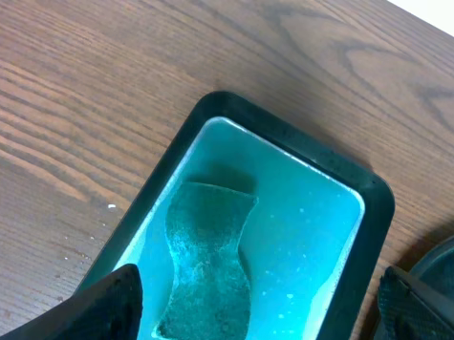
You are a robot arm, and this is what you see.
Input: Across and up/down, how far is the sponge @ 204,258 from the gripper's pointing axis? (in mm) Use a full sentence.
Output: The sideways and vertical offset from the gripper's axis to the sponge @ 204,258 is 42 mm left and 85 mm down.
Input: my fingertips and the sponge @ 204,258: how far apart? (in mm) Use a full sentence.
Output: Distance from the claw tips to the sponge @ 204,258 is estimated at 143 mm.
